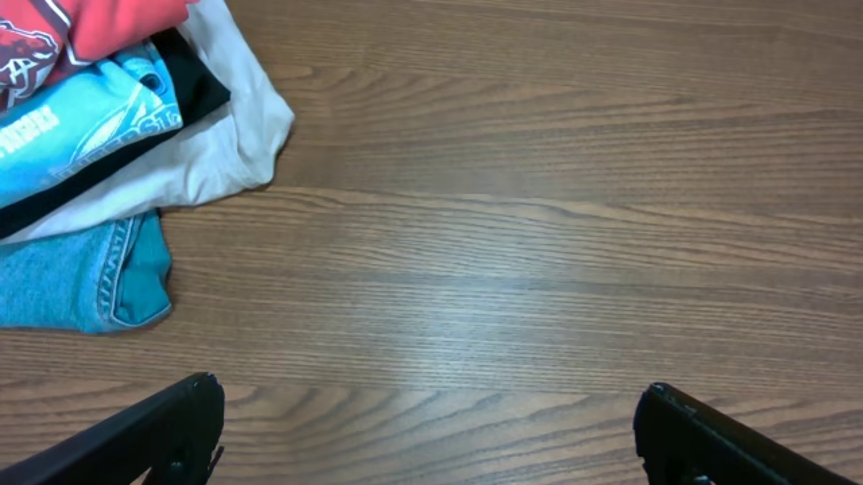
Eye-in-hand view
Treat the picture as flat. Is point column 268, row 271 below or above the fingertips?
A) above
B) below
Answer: A
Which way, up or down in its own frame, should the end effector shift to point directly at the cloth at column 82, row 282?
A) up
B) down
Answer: B
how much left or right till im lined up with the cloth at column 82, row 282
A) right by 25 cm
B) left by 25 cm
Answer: B
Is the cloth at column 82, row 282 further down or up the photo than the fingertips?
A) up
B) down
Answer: A
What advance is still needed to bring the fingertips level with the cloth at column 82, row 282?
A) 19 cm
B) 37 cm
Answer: A
